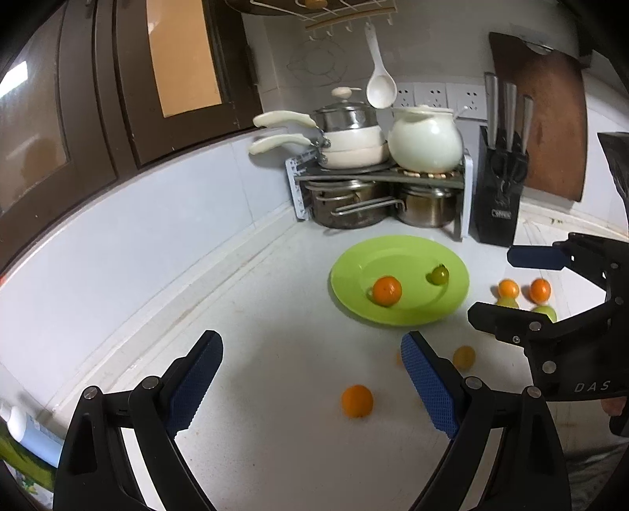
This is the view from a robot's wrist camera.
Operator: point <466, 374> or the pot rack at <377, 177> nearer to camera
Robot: point <466, 374>
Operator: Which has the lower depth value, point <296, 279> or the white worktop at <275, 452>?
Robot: the white worktop at <275, 452>
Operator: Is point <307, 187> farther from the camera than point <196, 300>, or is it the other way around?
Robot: point <307, 187>
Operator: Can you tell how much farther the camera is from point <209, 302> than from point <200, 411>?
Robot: 17.6cm
